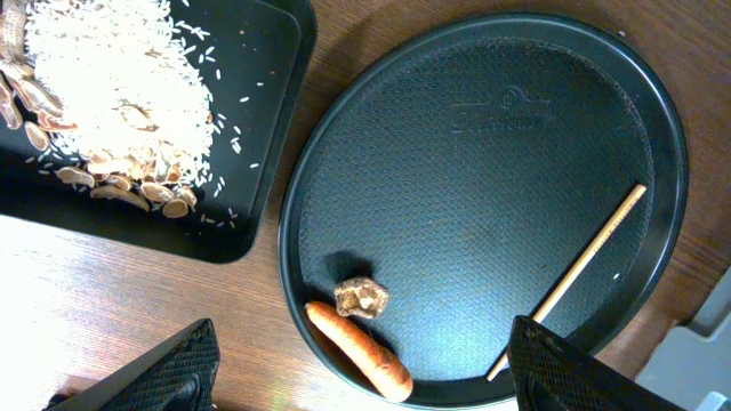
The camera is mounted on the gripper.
Sideways direction to move the gripper toward the carrot located at (377, 361)?
Options: right | left

right

Should the gripper move to the right or to the left in order to pull away from the round tray located at (486, 144)?
Options: left | right

left

The carrot located at (377, 361) won't move. To reach it, does the round tray located at (486, 144) go up or down in the image?
Options: up | down

down

Along the gripper's pointing axis, does a displacement of 200 mm bring the fingertips beyond the plane level with the carrot located at (377, 361)?
Options: No | Yes

Yes

